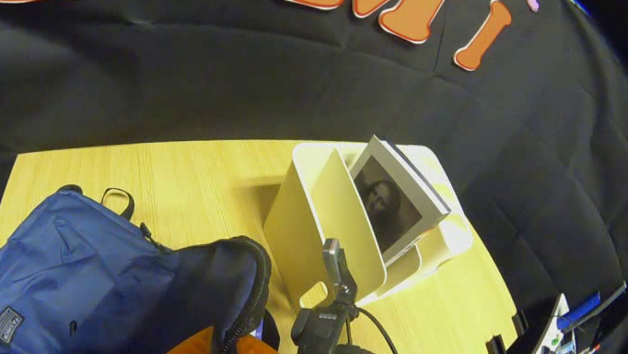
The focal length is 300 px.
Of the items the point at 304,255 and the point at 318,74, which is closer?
the point at 304,255

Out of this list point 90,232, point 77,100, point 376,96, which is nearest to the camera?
point 90,232

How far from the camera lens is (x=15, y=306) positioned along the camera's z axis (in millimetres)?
158

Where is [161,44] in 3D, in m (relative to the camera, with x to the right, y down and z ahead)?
(-0.207, -0.238, 0.365)

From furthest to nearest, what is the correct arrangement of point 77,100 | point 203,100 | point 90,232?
point 203,100 > point 77,100 > point 90,232

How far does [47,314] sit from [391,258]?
0.45 meters

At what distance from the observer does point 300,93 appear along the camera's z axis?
592mm

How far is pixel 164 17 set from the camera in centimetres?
32.7

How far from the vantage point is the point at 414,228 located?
37.7cm

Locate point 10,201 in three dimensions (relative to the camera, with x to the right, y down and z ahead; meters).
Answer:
(-0.531, 0.032, 0.316)

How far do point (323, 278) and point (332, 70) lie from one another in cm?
43.8

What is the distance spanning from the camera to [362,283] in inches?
15.96

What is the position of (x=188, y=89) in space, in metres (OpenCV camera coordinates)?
(-0.209, -0.181, 0.468)

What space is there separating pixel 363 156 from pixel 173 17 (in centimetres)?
36.5

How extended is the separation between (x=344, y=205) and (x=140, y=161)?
40.0 centimetres

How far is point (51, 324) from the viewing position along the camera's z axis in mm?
178

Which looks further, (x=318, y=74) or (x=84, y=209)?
(x=318, y=74)

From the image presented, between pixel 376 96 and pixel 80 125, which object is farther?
pixel 376 96

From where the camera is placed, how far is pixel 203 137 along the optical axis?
59.9cm

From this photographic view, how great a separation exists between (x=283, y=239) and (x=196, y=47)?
371 mm

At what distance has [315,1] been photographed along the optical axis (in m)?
0.40

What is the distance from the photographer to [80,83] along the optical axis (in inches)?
13.55

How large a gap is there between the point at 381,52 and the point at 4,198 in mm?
818
